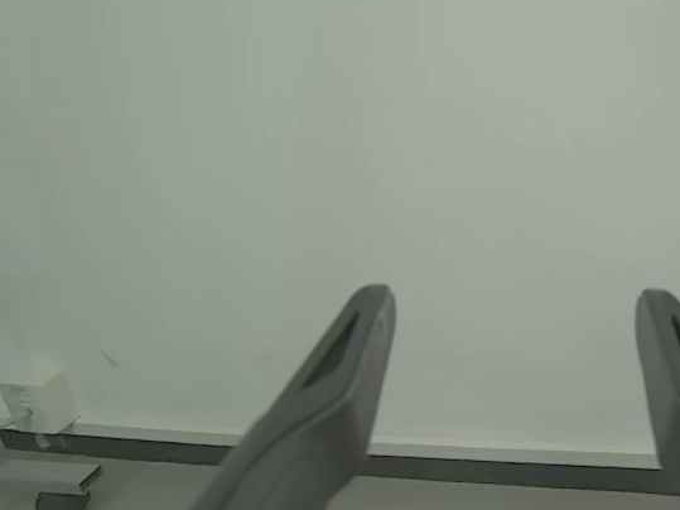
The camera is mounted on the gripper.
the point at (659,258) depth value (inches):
24.1
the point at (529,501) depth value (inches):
30.4
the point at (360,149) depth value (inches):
28.8
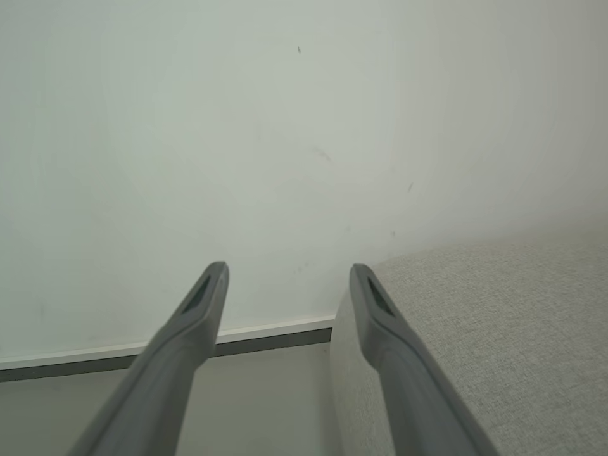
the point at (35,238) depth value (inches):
22.1
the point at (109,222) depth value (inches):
22.1
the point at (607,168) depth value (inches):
23.6
